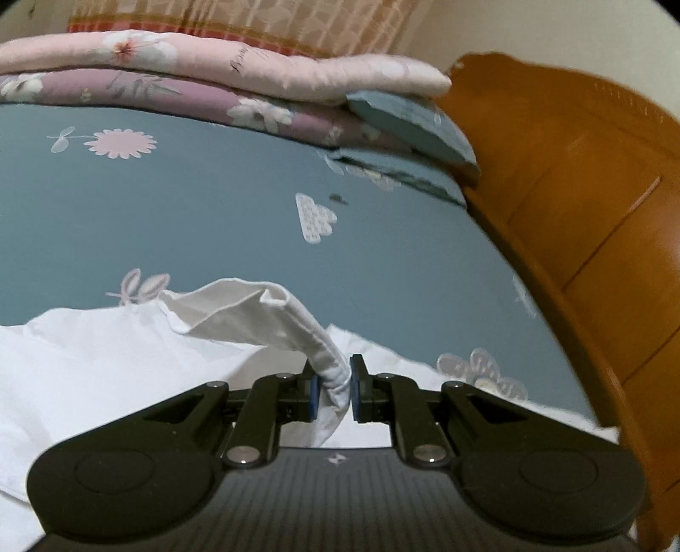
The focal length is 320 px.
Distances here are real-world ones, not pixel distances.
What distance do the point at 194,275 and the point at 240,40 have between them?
2.023m

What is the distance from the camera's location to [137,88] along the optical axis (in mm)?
540

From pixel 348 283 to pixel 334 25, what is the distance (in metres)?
2.070

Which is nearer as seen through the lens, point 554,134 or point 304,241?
point 304,241

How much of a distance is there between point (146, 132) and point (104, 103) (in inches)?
9.61

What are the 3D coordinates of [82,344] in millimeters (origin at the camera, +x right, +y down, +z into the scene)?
(-209, 48, 194)

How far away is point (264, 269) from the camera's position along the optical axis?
35.4cm

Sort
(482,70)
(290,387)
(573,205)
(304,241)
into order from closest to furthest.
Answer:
(290,387)
(304,241)
(573,205)
(482,70)

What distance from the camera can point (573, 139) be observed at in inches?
23.10

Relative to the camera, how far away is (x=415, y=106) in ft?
2.319

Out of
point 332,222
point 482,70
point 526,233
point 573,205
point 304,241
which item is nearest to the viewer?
point 304,241

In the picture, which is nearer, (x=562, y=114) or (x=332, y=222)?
(x=332, y=222)

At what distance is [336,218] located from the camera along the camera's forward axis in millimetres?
507

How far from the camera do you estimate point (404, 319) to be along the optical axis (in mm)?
390

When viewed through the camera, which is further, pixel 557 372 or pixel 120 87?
pixel 120 87

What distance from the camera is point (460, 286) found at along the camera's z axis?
518 millimetres

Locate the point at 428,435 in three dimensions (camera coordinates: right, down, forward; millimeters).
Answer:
(22, 36, 67)

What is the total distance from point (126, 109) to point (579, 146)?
1.138m

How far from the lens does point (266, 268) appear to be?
0.356m

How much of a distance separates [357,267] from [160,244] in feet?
0.841

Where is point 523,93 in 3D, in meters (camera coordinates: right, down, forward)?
(0.622, -0.644, 0.767)

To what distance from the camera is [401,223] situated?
1.981 ft

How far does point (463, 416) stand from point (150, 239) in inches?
13.99
